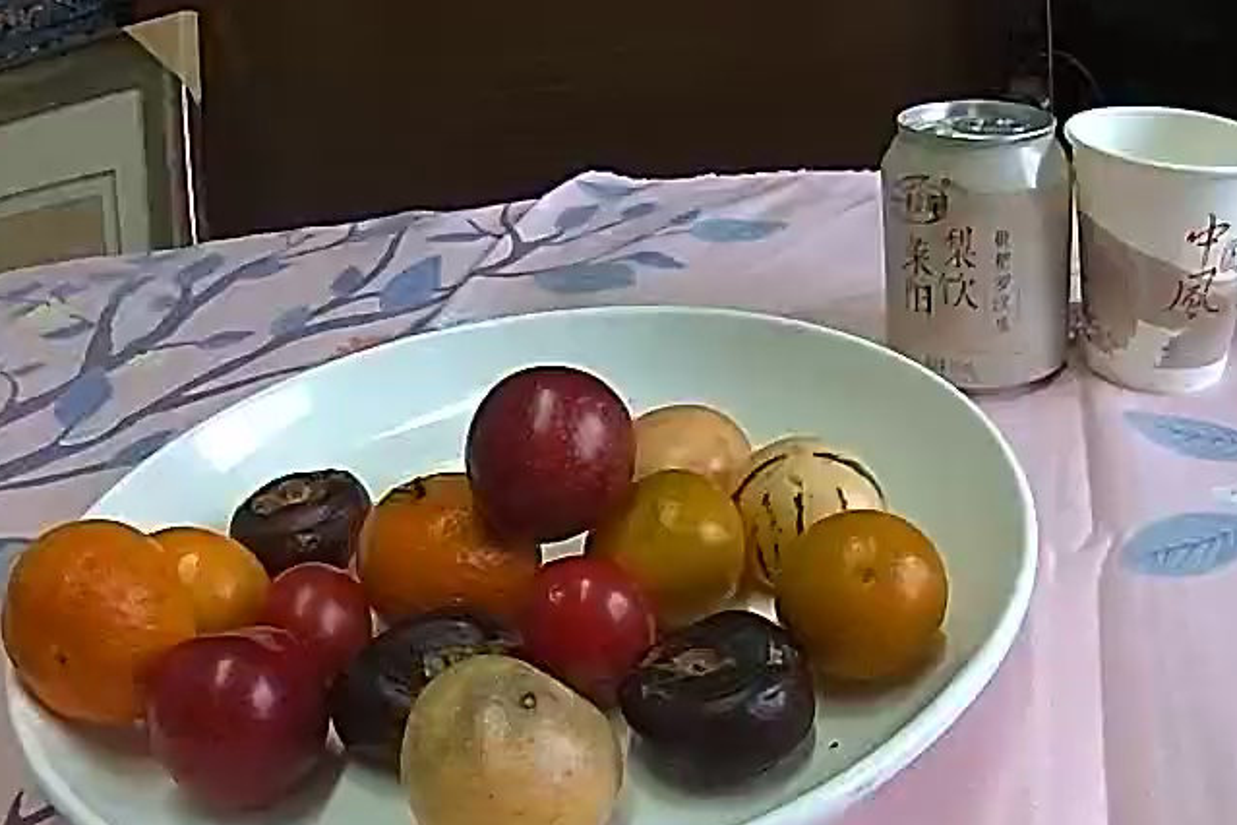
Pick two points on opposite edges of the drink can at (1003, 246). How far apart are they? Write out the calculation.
Real size ~ 6.1 cm
Edge pixels: (885, 246), (1069, 246)
Size in the image = 1069 - 885 = 184 px
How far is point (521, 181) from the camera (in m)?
1.154
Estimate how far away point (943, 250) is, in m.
0.371
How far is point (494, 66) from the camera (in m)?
1.106
